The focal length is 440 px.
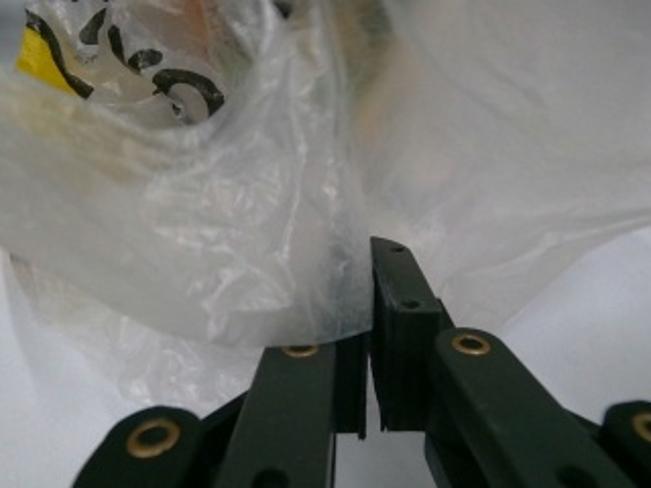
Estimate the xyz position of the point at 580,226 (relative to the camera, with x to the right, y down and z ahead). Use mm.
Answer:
(97, -7, 168)

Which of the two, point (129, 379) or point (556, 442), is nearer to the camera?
point (556, 442)

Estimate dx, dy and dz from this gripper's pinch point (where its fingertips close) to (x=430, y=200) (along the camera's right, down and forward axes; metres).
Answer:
(0.032, -0.023, 0.058)

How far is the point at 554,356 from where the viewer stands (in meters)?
0.135

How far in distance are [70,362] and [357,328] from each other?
0.082 metres

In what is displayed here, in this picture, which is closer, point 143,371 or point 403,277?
point 403,277

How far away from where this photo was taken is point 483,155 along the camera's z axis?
17.8 centimetres

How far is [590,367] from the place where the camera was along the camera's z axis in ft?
0.436

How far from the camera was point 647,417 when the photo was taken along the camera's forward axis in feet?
0.180

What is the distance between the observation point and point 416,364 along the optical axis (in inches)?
3.00

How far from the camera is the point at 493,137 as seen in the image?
17.9cm

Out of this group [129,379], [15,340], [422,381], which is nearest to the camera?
[422,381]

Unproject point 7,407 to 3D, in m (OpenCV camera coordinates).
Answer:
(-0.088, 0.045, 0.120)

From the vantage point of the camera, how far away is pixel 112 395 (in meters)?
0.107

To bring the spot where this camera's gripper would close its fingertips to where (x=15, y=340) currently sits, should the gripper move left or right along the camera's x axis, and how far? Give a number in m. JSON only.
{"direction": "left", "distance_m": 0.104}

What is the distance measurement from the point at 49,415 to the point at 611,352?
0.541ft

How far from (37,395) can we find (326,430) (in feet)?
0.356

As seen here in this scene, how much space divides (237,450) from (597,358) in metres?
0.126

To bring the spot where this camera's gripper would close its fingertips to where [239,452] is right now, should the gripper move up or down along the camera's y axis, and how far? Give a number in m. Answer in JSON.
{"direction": "down", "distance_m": 0.017}

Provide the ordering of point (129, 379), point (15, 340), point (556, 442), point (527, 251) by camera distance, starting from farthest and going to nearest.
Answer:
point (527, 251), point (15, 340), point (129, 379), point (556, 442)

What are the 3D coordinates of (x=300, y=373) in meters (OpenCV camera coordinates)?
(-0.004, 0.019, 0.066)

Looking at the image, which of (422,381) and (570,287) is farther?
(570,287)

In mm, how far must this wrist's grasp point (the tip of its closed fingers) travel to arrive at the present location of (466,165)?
88

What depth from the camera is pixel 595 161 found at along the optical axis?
18.3 cm

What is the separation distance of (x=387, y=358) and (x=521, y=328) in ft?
0.234

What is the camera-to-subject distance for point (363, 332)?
0.084 meters

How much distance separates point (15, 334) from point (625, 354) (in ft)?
0.619
